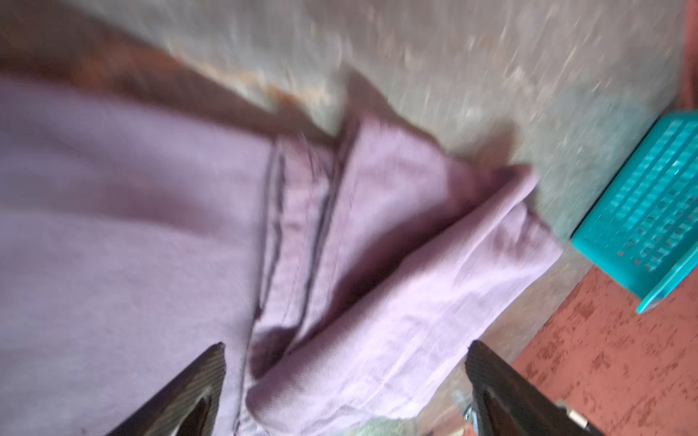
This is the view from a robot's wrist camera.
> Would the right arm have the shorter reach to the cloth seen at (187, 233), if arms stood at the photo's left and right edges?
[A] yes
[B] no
B
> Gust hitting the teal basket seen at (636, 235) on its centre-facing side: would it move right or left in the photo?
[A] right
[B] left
A
